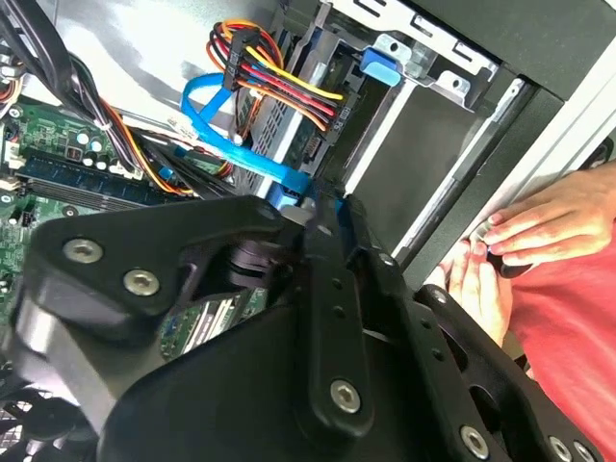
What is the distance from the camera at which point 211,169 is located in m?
0.290

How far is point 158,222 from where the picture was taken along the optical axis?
0.089 metres

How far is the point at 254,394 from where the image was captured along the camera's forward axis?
0.067 meters

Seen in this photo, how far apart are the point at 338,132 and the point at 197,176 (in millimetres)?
130

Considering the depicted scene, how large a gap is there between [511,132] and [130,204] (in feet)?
0.879

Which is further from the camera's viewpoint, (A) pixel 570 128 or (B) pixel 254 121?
(A) pixel 570 128

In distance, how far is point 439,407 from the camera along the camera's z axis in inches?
2.79

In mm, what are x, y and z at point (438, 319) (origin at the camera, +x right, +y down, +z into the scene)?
(40, 27, 114)

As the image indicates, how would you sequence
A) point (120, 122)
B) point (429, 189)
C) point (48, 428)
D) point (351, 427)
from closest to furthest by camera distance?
point (351, 427) < point (429, 189) < point (120, 122) < point (48, 428)

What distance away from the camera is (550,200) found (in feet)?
1.382

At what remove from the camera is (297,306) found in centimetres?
9.1

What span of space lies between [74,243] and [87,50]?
25.8 centimetres

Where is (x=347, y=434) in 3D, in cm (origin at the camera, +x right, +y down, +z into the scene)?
(0.7, 3.3, 6.1)

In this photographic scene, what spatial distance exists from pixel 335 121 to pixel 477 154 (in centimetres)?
7.4

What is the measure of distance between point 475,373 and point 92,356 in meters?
0.090

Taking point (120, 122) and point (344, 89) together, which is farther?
point (120, 122)

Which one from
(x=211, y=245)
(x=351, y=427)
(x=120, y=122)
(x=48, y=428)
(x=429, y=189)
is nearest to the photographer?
(x=351, y=427)

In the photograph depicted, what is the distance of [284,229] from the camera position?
12.1 cm

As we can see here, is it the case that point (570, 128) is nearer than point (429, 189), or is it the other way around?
point (429, 189)

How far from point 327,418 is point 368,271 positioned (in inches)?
2.43

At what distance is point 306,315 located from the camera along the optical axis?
84mm

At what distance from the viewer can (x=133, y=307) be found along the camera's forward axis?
0.222 feet

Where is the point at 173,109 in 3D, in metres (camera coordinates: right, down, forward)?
(-0.106, -0.095, 0.302)
